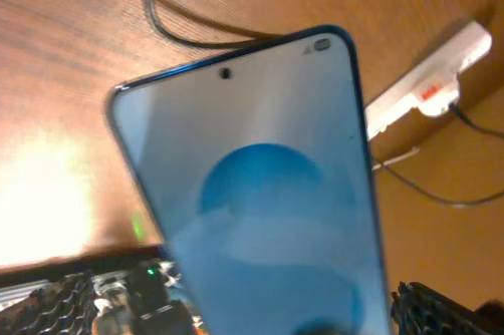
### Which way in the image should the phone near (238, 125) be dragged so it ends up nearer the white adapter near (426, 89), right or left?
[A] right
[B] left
A

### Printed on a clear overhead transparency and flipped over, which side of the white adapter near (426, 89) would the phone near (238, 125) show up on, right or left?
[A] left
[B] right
B

